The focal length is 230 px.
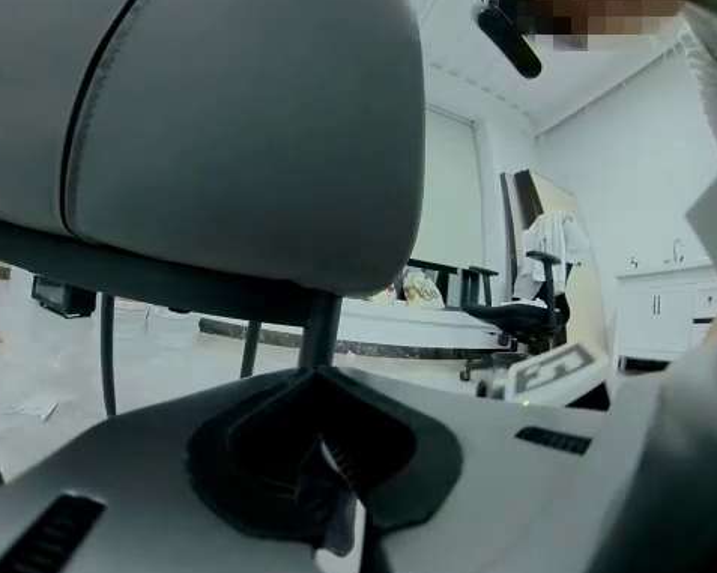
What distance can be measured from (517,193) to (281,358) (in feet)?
8.518

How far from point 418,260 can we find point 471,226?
2.509 feet

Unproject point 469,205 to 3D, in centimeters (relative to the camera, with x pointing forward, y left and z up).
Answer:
(226.6, -120.1, 82.3)

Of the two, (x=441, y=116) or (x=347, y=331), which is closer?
(x=347, y=331)

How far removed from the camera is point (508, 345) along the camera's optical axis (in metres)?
1.529

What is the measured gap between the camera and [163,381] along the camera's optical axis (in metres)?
0.612

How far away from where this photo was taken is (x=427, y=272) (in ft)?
7.100

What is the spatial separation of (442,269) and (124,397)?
230.1cm

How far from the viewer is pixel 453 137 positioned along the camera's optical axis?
2.257 metres

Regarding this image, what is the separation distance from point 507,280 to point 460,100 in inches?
80.06

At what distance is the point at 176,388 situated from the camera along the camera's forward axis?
23.82 inches

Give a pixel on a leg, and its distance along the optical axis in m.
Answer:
(316,322), 0.182 m

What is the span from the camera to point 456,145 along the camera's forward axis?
89.07 inches

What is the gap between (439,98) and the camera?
207.8 centimetres

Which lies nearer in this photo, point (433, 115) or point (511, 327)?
point (511, 327)

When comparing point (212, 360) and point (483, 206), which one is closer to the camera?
point (212, 360)

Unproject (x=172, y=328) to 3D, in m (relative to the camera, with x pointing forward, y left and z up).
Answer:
(0.889, 0.899, -0.237)

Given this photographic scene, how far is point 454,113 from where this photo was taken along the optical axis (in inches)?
88.97
